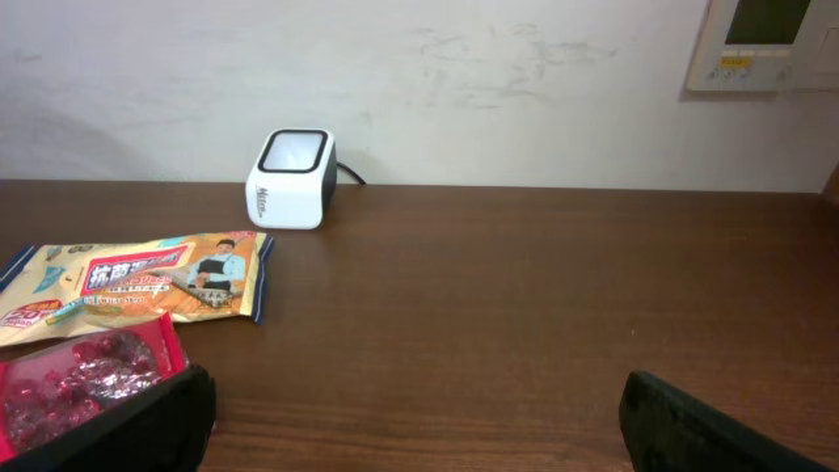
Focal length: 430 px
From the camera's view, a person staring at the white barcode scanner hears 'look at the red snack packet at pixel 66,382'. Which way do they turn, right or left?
left
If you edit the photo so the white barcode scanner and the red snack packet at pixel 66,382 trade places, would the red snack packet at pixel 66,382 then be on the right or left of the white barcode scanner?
right
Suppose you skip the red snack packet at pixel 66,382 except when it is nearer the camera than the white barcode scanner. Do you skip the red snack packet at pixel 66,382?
no
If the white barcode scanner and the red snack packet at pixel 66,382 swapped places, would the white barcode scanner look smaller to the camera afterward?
no
